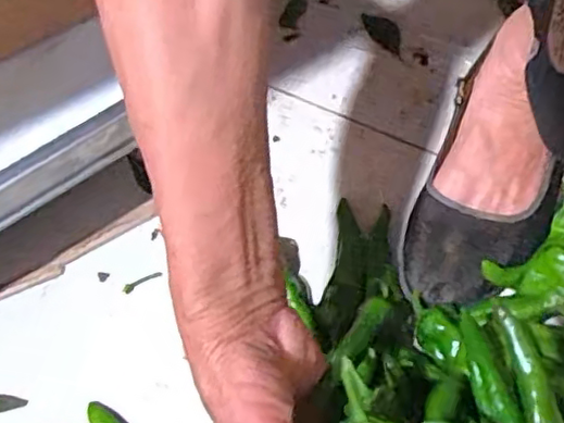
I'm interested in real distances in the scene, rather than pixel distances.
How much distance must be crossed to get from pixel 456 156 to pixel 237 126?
198 millimetres

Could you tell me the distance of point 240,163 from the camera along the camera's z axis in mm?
318

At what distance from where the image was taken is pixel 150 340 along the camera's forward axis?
476mm

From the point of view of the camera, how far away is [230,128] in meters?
0.312

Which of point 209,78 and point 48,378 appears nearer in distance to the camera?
point 209,78

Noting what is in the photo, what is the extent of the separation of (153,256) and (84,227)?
0.057 metres

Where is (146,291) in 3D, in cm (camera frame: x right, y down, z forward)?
(-9.7, 6.0, 49.3)

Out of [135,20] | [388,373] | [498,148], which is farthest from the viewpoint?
[498,148]

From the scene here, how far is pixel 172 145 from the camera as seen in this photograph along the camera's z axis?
306mm

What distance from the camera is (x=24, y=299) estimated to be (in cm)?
49.7

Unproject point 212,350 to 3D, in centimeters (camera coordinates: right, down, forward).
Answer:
(-3.1, 6.4, 30.4)

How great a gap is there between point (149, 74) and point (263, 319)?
121 mm

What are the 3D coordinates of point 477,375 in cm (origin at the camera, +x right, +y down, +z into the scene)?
(10.7, 9.0, 35.3)

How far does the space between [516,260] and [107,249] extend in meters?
0.295

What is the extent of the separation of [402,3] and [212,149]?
0.359 metres

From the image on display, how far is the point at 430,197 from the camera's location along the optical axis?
1.525 ft

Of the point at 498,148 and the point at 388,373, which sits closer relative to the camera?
the point at 388,373

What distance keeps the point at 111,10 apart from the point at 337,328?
23.9cm

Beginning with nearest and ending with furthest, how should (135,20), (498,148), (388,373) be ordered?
1. (135,20)
2. (388,373)
3. (498,148)

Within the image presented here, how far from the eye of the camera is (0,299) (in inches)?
19.69

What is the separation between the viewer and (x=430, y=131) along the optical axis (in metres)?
0.528

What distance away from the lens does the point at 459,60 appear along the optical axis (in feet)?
1.846
